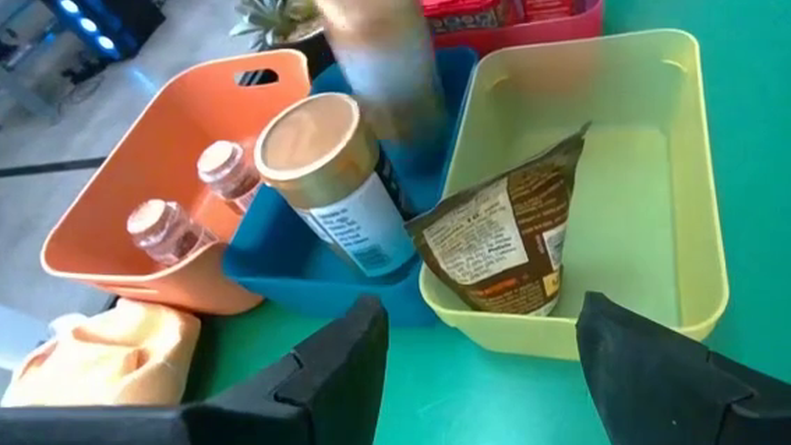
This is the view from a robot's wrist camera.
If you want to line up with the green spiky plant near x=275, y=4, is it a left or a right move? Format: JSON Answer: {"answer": "left"}
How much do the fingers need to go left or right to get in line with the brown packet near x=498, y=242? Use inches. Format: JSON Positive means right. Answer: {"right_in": 0.7}
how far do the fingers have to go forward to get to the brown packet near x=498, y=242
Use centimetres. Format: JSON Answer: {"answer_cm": 11.0}
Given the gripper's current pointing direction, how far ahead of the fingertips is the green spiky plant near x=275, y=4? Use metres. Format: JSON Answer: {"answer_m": 0.355}
